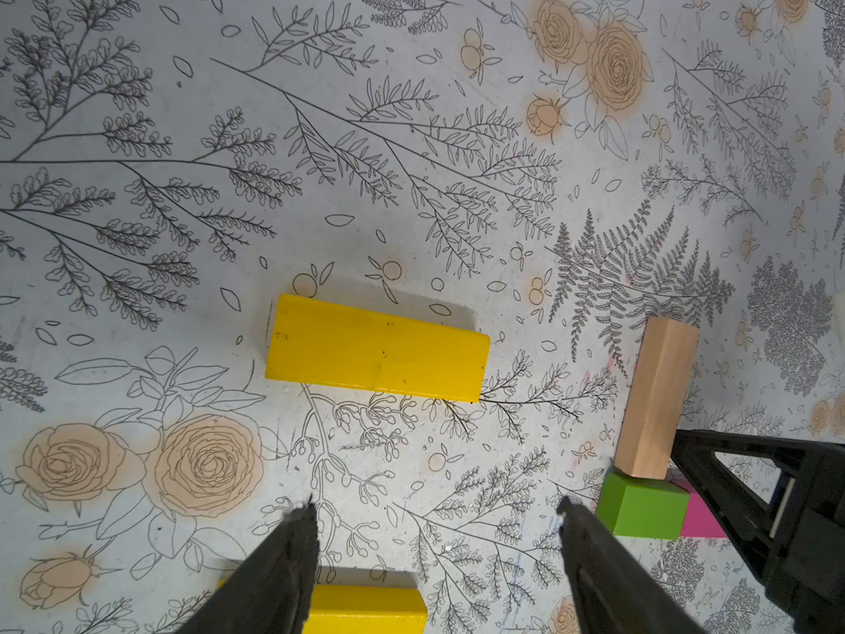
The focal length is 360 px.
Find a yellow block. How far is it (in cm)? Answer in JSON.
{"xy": [339, 346], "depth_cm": 13.6}
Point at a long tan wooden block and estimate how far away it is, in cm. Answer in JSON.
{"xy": [660, 381], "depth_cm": 20.5}
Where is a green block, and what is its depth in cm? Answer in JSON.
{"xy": [642, 507], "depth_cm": 20.9}
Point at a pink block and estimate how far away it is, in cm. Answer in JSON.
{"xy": [698, 524], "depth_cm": 23.4}
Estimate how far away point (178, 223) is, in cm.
12.6
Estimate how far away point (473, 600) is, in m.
0.19
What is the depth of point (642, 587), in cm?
6.6
